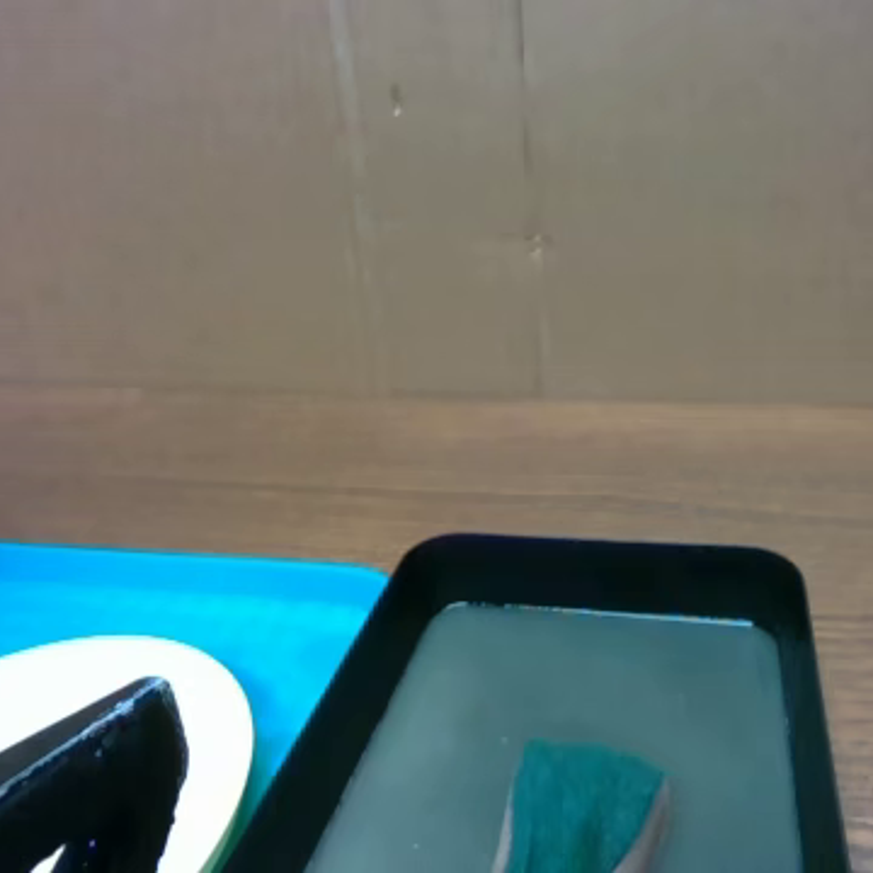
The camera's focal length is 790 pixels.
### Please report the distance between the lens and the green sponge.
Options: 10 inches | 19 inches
10 inches

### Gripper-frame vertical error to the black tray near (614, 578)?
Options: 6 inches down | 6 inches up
6 inches down

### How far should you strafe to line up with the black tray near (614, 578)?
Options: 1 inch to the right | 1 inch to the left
1 inch to the right

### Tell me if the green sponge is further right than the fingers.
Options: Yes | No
Yes

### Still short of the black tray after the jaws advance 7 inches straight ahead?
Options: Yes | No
Yes

